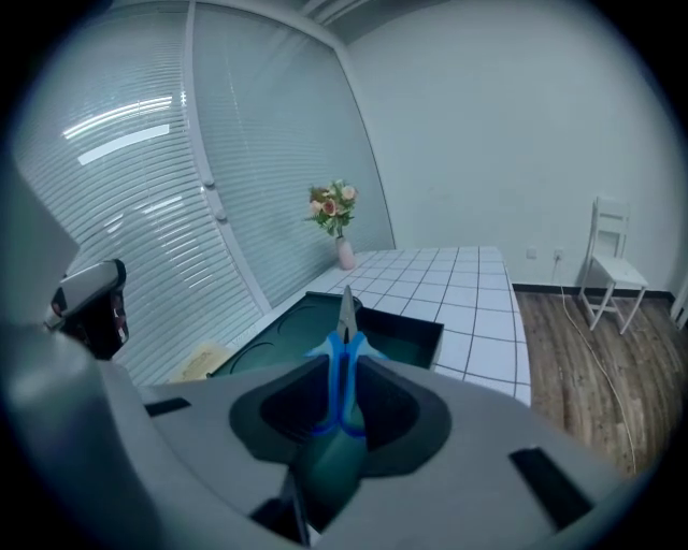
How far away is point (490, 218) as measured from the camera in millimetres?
970

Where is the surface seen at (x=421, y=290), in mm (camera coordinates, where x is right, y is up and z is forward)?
(176, -33, 358)

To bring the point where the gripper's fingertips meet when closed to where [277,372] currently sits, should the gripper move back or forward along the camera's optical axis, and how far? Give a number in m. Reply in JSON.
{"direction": "back", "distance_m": 0.037}

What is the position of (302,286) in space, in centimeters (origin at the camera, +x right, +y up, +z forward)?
(-17.7, -3.9, 64.2)

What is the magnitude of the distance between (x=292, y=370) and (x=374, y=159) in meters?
1.386

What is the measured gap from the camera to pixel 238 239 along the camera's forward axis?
0.444m

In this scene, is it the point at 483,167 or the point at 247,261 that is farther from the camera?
the point at 483,167

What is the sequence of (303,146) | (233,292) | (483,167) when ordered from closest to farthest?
(233,292), (303,146), (483,167)

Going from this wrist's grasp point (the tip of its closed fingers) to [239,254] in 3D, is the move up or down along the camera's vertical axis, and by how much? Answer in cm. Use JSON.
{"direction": "up", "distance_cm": 12.1}

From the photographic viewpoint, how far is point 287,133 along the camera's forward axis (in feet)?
1.743

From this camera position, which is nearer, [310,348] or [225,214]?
[310,348]

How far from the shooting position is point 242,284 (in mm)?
467

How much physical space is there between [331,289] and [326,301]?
0.673 ft

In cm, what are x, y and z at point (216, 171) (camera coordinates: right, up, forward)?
(-39.6, 32.2, 36.5)

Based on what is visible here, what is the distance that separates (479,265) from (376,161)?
1.109 m

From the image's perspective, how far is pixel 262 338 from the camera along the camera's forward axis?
0.835ft

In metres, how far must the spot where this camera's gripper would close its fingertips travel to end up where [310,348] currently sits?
0.120

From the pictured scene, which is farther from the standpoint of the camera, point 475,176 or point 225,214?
point 475,176

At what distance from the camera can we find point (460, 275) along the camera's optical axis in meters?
0.356

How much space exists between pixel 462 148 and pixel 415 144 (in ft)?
1.144

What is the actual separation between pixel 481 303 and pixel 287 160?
77.5 centimetres

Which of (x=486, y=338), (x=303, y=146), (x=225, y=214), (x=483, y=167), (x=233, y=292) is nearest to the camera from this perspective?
(x=486, y=338)

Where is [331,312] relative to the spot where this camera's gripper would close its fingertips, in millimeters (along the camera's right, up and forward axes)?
(-18, -8, 166)

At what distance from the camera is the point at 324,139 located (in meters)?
0.683

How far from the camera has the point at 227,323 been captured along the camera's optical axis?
0.428m

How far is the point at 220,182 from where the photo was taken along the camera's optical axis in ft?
1.253

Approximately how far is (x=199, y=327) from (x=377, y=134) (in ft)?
4.945
